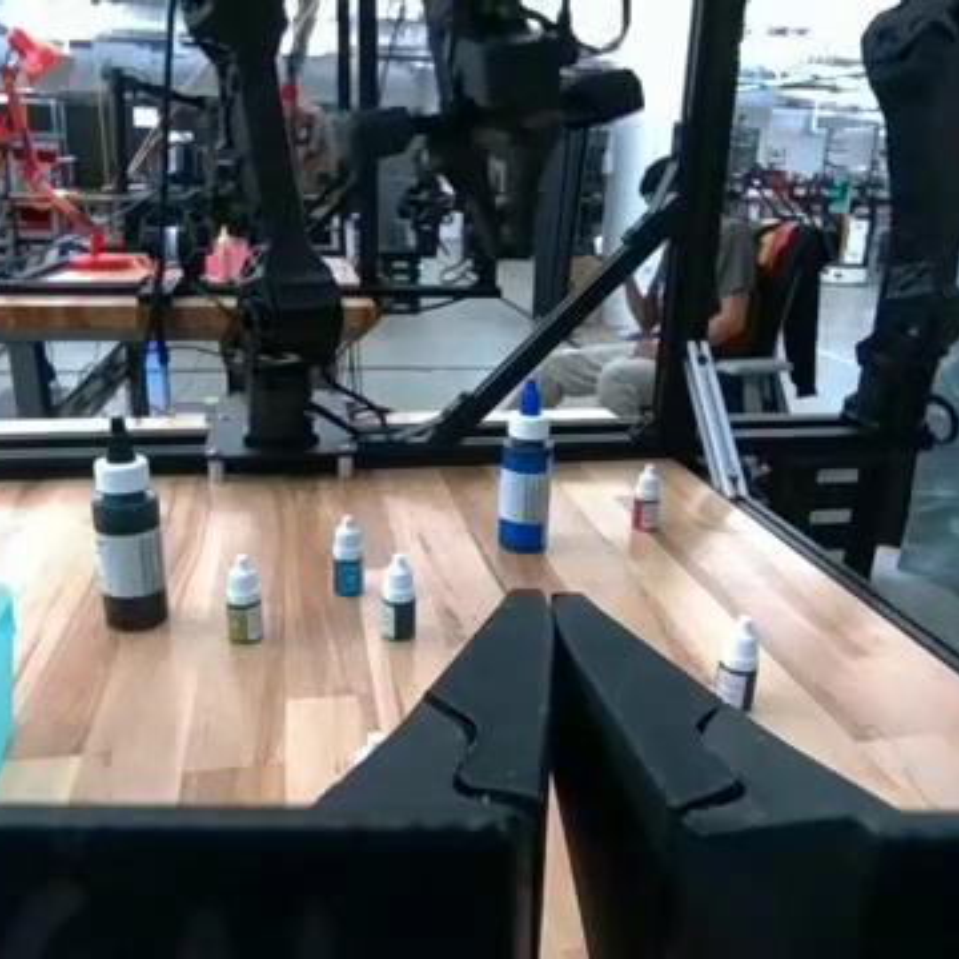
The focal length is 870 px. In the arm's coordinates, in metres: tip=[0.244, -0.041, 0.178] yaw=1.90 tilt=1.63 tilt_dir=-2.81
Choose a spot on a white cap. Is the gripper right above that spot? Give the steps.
White cap: pixel (400, 576)
Spot straight below the gripper: below the picture
Error right in the picture: about -0.054 m
Error up in the picture: about 0.358 m
Picture right, in the arm's axes = (cos(yaw), sin(yaw)) = (cos(1.90), sin(1.90)) = (-0.323, 0.946)
Picture up, in the arm's axes = (-sin(yaw), cos(yaw)) = (-0.946, -0.323)
Move = error right * picture right + error up * picture up = -0.054 * (-0.323, 0.946) + 0.358 * (-0.946, -0.323) = (-0.321, -0.167) m
Target = tip + move = (0.244, -0.041) + (-0.321, -0.167) = (-0.077, -0.208) m
Distance to move = sqrt((-0.321)^2 + (-0.167)^2) = 0.362 m
Lined up (within 0.02 m)? 0.362 >= 0.02, so no
